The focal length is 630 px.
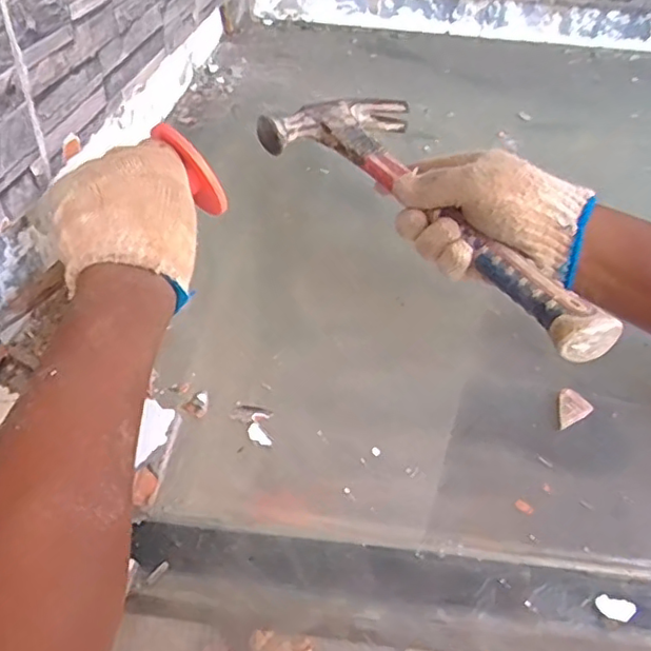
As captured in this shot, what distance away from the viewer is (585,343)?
0.366 m

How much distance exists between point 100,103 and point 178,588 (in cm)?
38.4

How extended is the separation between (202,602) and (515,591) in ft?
0.546

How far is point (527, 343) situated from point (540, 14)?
25.99 inches

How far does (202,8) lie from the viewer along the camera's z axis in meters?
0.743

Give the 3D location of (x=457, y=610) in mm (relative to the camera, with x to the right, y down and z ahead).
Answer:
(70, 150, 331)

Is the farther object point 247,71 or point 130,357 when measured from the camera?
point 247,71

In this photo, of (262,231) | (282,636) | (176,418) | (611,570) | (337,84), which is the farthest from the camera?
(337,84)

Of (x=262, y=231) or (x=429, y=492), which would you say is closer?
(x=429, y=492)

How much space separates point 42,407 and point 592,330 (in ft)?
0.976

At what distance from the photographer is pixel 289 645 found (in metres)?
0.314

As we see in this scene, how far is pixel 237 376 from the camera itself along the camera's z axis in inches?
17.26

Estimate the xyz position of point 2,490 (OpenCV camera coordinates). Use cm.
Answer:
(-13.6, 6.9, 26.5)

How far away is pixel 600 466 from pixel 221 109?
56.3cm

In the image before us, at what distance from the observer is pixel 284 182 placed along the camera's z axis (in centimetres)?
63.0

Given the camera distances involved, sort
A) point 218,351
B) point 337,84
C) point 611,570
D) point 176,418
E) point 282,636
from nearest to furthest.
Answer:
point 282,636, point 611,570, point 176,418, point 218,351, point 337,84

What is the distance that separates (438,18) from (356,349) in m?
0.676

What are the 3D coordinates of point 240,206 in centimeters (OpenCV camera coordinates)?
(-8.1, -11.3, 59.8)

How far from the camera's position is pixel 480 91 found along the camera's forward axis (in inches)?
32.86

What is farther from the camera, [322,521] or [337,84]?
[337,84]

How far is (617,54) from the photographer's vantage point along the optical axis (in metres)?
0.910

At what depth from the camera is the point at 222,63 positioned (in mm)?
815

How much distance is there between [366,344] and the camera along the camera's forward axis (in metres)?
0.472
